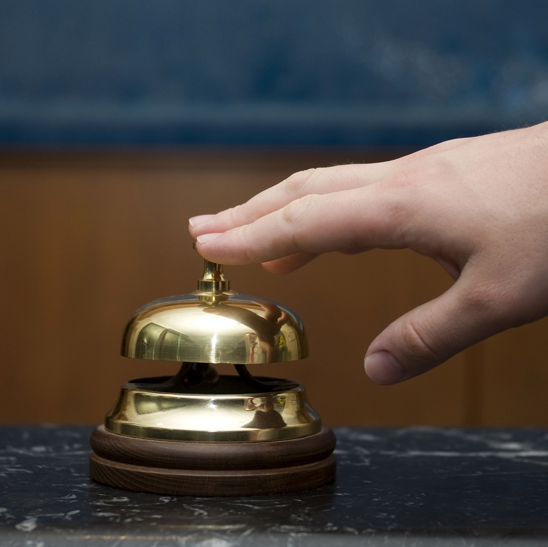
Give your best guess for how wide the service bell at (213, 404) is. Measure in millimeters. About 95 mm.
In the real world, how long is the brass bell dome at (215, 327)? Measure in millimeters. About 73 mm.
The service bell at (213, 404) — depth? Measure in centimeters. About 43.5 cm.
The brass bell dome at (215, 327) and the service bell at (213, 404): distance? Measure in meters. About 0.031 m.
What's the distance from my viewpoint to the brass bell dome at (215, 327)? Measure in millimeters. About 436 mm.
